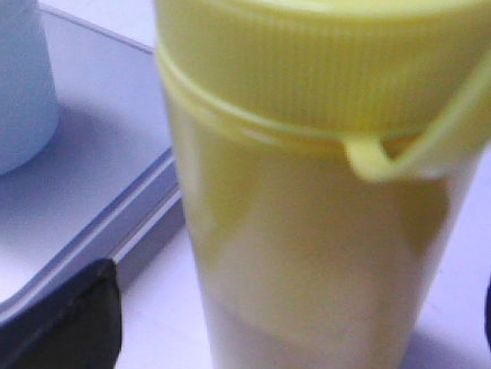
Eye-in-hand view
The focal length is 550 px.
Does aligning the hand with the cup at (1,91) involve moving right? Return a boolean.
False

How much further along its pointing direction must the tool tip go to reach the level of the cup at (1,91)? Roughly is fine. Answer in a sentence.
The axial distance from the jaws to the cup at (1,91) is 8 centimeters.

